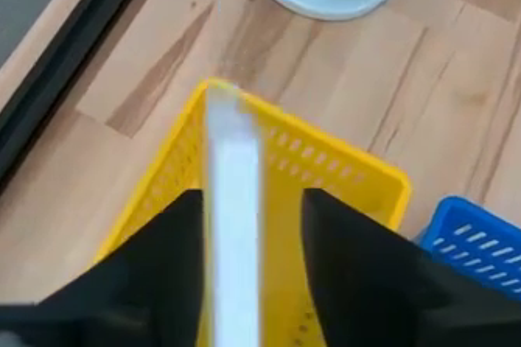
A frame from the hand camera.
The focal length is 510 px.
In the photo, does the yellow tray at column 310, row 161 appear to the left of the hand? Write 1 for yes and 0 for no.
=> 0
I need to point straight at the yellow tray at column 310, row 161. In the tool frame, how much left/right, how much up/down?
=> The gripper should go 3.9 centimetres right and 4.9 centimetres down.
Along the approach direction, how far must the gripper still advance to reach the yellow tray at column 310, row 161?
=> Looks like 13.7 centimetres.
